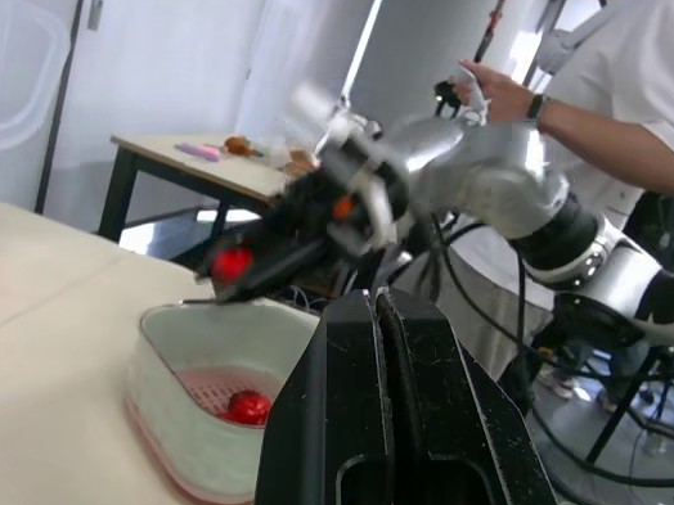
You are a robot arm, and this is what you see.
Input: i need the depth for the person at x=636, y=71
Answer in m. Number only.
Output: 0.839
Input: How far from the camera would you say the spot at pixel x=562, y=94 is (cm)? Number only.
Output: 91.1
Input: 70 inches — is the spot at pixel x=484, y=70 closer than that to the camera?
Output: yep
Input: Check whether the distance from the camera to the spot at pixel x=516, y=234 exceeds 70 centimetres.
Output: nope
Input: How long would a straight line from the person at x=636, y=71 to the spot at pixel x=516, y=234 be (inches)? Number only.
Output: 26.3
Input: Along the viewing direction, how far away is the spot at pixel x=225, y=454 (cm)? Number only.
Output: 29.7
